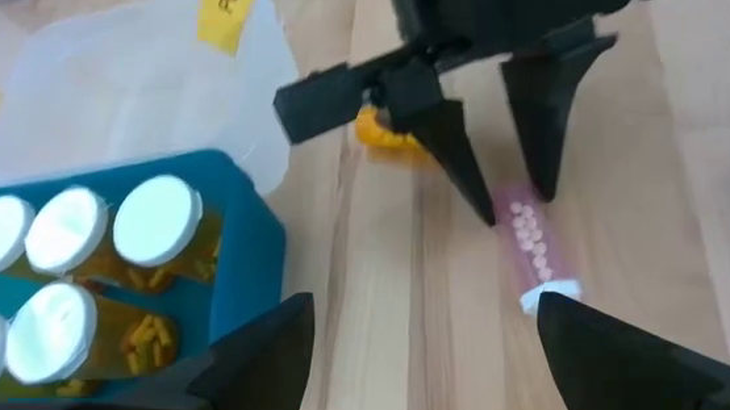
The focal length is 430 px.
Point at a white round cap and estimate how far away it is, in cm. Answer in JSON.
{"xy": [54, 322], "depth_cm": 19.5}
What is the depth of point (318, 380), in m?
0.23
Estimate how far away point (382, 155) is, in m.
0.27
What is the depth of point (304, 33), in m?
0.32
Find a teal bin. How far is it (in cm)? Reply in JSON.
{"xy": [221, 298], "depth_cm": 18.6}
